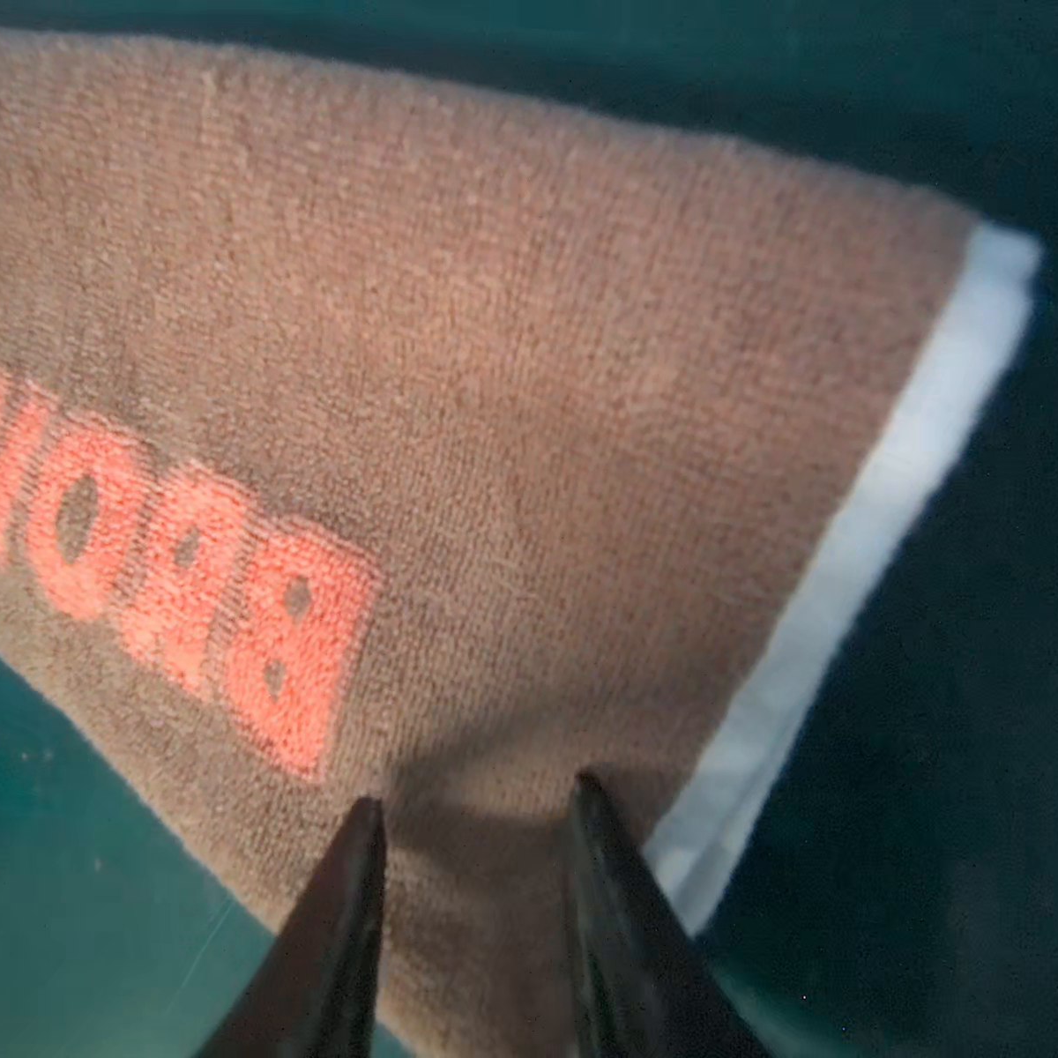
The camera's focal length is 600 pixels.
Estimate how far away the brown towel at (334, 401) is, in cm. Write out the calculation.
Physical span ≈ 13.0 cm
Endpoints: (239, 894), (398, 75)
Span in pixels = √((398 - 239)² + (894 - 75)²) = 834 px
Distance = focal length · physical span / span in pixels = 600 · 13.0 / 834 = 9.4 cm
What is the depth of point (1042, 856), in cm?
7.6
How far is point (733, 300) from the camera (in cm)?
7.0
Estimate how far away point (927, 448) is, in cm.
6.7
